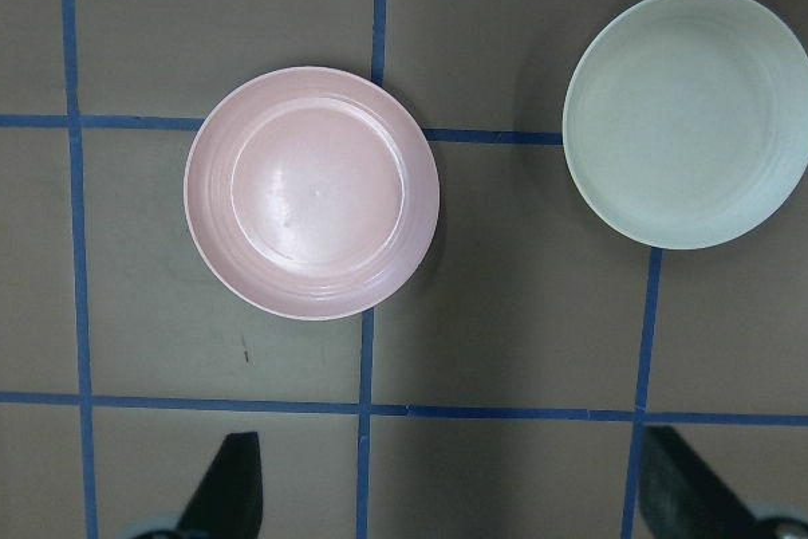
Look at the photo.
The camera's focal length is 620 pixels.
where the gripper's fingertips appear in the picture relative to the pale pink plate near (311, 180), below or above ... below
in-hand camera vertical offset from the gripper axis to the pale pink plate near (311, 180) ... 5.0 cm up
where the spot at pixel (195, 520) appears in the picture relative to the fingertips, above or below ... below
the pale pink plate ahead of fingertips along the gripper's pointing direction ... 35.6 cm
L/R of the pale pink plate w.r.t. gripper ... left
